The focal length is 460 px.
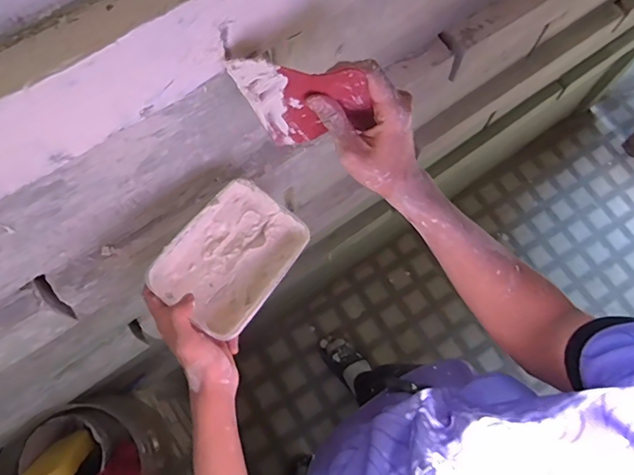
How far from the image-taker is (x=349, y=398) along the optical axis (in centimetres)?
147.3

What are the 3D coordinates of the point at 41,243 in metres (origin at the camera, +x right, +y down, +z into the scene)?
(-0.287, 0.006, 0.484)

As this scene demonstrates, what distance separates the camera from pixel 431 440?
1.489ft

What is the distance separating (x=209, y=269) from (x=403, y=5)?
1.250 ft

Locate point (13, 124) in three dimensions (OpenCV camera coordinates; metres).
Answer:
(-0.195, -0.073, 0.299)

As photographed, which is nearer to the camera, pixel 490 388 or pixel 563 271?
pixel 490 388

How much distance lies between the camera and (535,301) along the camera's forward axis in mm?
453

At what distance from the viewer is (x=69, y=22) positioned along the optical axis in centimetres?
30.5

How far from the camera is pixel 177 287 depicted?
20.18 inches

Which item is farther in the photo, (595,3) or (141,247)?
(595,3)

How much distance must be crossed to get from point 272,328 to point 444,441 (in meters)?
1.129

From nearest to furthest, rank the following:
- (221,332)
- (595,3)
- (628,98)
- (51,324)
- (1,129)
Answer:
(1,129), (221,332), (51,324), (595,3), (628,98)

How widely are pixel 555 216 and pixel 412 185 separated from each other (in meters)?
1.518

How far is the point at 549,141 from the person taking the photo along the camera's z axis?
1844 mm

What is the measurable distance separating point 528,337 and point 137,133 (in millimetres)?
428

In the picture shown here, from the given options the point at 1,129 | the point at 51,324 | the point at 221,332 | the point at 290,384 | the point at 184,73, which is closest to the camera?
the point at 1,129

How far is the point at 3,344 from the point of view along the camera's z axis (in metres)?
0.515

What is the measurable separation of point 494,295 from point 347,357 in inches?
41.98

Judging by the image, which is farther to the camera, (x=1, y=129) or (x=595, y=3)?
(x=595, y=3)

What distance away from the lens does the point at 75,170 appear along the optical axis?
43.4 cm

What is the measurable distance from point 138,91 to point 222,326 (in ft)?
0.857

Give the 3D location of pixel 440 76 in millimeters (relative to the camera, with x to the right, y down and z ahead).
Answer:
(173, -226, 652)

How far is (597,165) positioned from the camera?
1.794m
